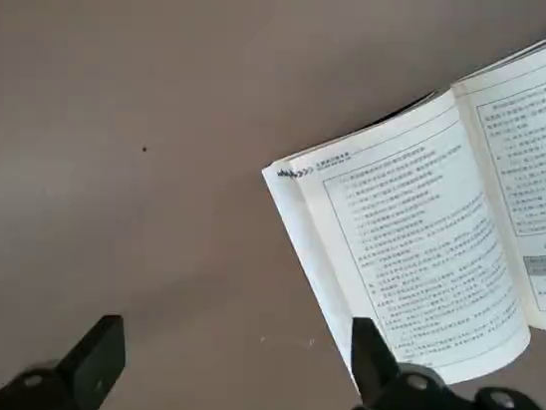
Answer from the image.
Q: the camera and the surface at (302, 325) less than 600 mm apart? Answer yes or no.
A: Yes
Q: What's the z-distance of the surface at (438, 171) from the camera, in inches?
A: 11.4
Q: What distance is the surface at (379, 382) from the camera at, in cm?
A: 10.8
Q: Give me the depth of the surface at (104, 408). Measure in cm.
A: 35.1
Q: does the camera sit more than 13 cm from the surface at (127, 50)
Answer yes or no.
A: Yes
